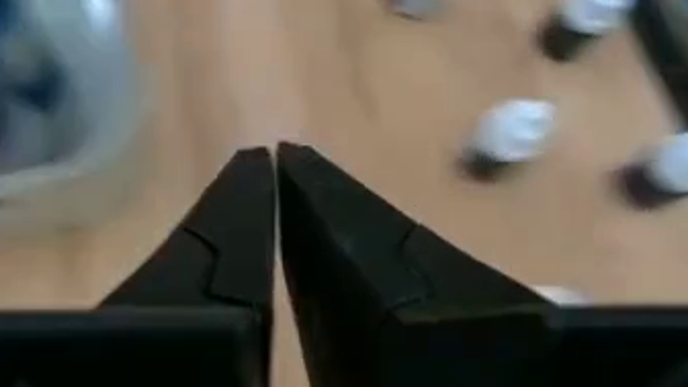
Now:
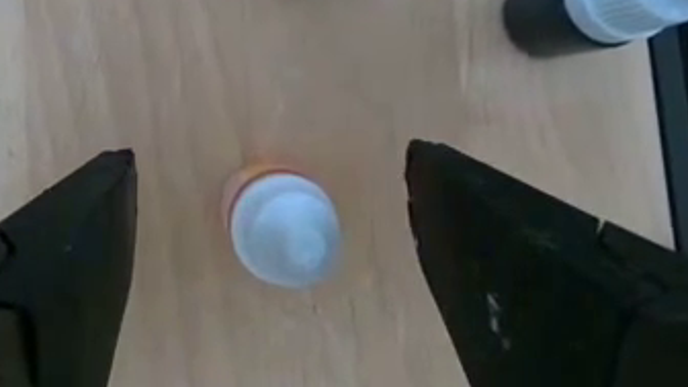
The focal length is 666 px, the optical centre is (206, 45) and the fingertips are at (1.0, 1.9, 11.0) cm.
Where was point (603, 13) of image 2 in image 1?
[676, 176]
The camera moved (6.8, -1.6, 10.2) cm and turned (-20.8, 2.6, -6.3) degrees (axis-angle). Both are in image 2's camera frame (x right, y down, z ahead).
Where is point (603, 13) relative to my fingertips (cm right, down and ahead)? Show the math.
Same point in image 1: (676, 176)
Lens distortion: small
Corrected for the turn = (676, 176) rotated by (20.8, -2.6, 6.3) degrees = (621, -21)
Shift in y = -21 - 13 = -34 px
Pixels from centre = -21 - 45 = -66 px
Depth = (focal length * move down - pixels from centre * move ahead) / shift = (666 * (-1.6) - (-66) * 10.2) / (-34) = (-1065.6 - (-673.2)) / (-34) = -392.4 / (-34) = 11.5 cm
Right of the camera = (x - centre x) * depth / focal length = (603 - 206) * 11.5 / 666 = 6.9 cm
Down from the camera = (y - centre y) * depth / focal length = (13 - 45) * 11.5 / 666 = -0.6 cm
Offset = (right, down, depth) - fingertips = (6.9, -0.6, 11.5) - (1.0, 1.9, 11.0) = (5.9, -2.5, 0.5) cm
Between the fingers? no
